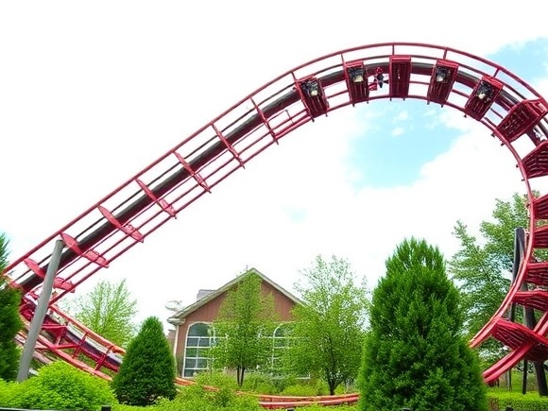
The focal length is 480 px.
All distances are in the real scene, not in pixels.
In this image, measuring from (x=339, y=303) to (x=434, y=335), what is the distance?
13.1 metres

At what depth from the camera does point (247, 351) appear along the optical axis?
71.3 ft

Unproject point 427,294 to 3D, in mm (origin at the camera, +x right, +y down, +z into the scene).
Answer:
(2853, 1647, 8664)

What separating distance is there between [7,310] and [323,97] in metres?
11.8

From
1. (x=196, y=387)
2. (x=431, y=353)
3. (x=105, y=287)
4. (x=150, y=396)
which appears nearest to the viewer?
(x=431, y=353)

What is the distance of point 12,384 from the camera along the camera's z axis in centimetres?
985

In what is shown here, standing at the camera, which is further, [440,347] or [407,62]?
[407,62]

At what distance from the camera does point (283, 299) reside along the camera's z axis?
1239 inches

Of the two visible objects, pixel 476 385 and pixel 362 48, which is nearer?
pixel 476 385

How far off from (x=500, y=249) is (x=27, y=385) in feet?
81.7

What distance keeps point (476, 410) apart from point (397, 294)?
2421mm

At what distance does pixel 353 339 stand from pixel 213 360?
6800mm

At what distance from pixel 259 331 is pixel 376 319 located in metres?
14.6

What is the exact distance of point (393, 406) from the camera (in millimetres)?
8047

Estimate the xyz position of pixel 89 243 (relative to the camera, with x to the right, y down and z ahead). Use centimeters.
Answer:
(-640, 132, 1762)

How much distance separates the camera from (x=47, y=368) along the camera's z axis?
32.5 feet

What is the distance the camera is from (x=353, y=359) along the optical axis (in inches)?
786

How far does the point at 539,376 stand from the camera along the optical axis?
651 inches

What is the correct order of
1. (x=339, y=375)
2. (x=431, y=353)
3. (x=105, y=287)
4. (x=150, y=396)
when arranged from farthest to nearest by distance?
1. (x=105, y=287)
2. (x=339, y=375)
3. (x=150, y=396)
4. (x=431, y=353)

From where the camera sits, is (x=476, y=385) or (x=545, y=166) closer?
(x=476, y=385)

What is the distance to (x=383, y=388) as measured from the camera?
827 cm

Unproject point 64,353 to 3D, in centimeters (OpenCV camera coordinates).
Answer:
(-845, 605, 2057)

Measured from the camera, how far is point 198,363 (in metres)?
31.8
